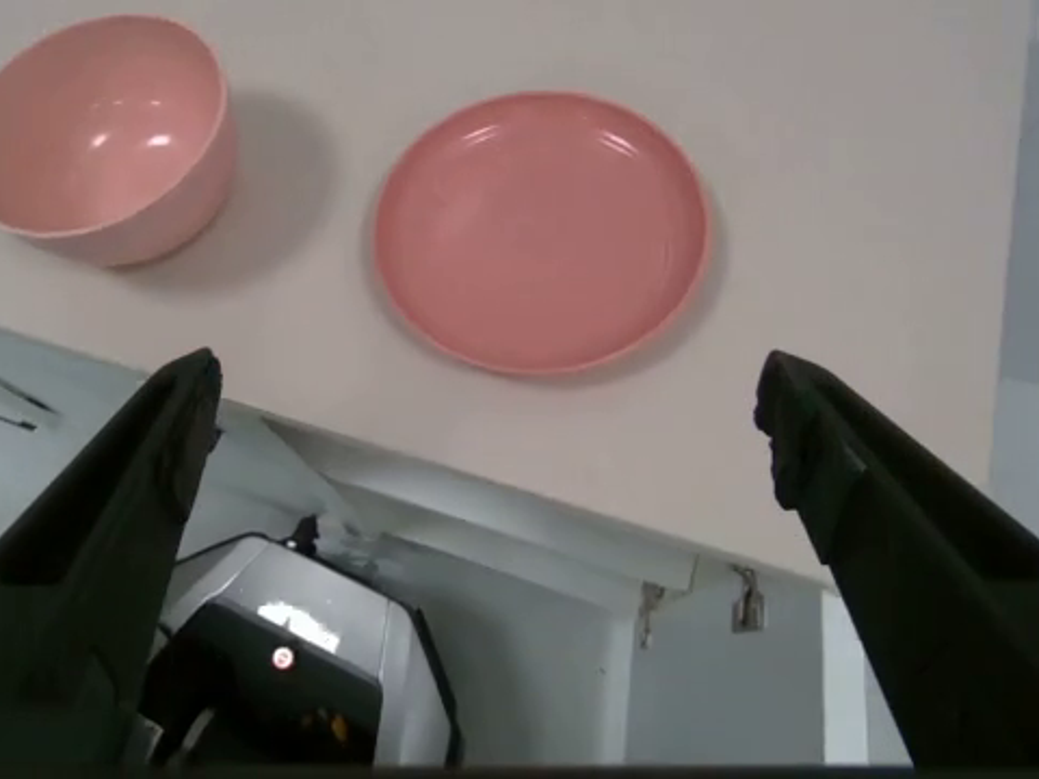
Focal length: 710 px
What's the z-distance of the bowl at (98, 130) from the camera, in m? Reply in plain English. The z-distance from the camera to the bowl at (98, 130) is 0.415 metres.
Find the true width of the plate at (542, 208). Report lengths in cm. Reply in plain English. The width of the plate at (542, 208) is 16.7 centimetres.
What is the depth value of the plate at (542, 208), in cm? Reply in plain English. From the lens, the plate at (542, 208) is about 37.9 centimetres away.
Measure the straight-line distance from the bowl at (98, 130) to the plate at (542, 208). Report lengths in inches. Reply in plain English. A string stretched from the bowl at (98, 130) to the plate at (542, 208) would measure 10.4 inches.
